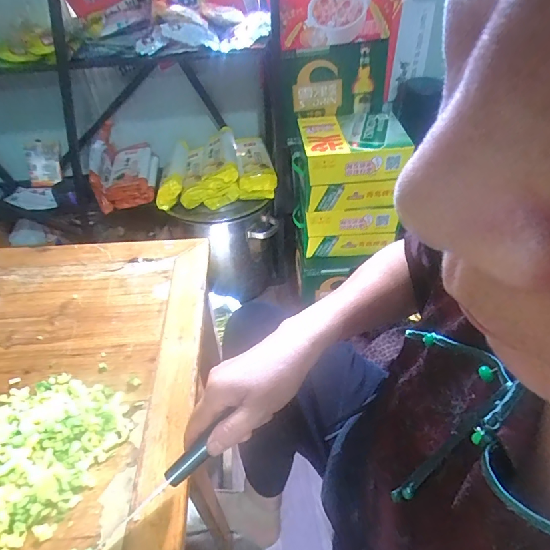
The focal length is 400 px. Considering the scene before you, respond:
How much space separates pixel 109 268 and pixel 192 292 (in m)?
0.154

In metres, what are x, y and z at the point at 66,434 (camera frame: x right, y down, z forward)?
(-0.223, 0.171, 0.425)

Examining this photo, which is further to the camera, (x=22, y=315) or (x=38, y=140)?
(x=38, y=140)

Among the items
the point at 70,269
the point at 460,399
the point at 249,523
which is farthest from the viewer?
the point at 249,523

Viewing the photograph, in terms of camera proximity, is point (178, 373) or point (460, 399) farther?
point (178, 373)

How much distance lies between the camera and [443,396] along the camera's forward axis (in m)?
0.283

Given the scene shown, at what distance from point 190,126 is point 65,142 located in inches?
15.98

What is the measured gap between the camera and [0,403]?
471 mm

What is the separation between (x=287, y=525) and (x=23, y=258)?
2.710 ft

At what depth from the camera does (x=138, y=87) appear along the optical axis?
46.07 inches

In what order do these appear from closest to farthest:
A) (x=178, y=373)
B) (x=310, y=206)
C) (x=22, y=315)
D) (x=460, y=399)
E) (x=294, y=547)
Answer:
(x=460, y=399)
(x=178, y=373)
(x=22, y=315)
(x=294, y=547)
(x=310, y=206)

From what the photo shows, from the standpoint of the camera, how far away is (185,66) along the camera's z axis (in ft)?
3.270

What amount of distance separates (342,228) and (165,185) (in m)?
0.533

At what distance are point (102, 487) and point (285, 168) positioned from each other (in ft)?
3.557

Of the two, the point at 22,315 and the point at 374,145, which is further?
the point at 374,145

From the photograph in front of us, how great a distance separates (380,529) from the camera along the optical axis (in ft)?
1.058

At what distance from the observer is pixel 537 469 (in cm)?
19.6

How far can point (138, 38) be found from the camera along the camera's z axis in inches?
38.07

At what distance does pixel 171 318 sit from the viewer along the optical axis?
1.858ft

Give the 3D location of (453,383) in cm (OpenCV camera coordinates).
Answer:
(12.4, 7.5, 27.6)

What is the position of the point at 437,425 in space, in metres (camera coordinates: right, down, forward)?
(0.116, 0.107, 0.282)

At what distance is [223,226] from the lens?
47.66 inches

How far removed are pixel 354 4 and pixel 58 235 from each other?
1.108 metres
